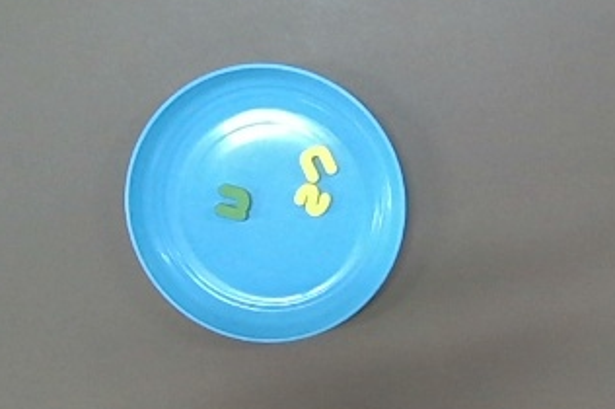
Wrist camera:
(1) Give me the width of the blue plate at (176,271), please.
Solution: My estimate is 0.199 m.
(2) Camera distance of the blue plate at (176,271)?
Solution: 0.547 m.
